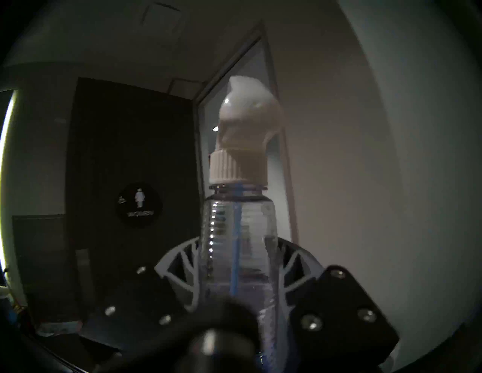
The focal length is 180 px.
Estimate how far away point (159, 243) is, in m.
1.213
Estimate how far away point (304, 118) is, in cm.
71.9
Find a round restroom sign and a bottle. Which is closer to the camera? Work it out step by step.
Round restroom sign: at (138, 204), depth ≈ 116.0 cm
Bottle: at (240, 255), depth ≈ 8.9 cm
Compare the depths: 8.9 < 116.0
Closer to the camera: bottle
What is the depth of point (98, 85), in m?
1.063
